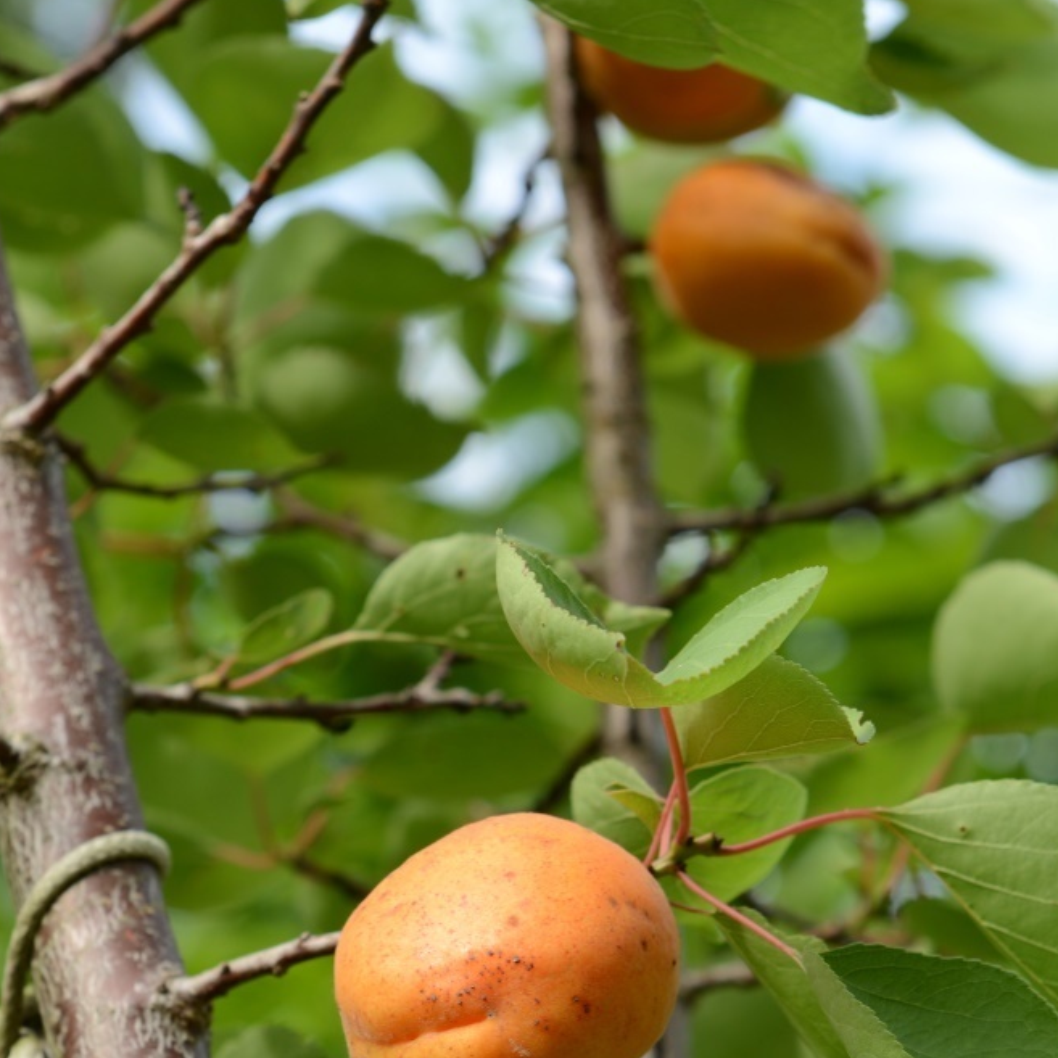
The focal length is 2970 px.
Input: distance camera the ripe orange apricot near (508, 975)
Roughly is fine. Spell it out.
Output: Thirty-five centimetres
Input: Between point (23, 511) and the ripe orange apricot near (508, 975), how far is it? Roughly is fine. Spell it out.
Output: Thirteen centimetres
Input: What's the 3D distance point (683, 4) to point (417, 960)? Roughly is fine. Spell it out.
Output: Fourteen centimetres
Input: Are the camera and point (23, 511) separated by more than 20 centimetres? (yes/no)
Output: Yes
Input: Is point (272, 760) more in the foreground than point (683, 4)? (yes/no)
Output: No
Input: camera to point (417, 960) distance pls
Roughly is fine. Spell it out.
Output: Thirty-five centimetres
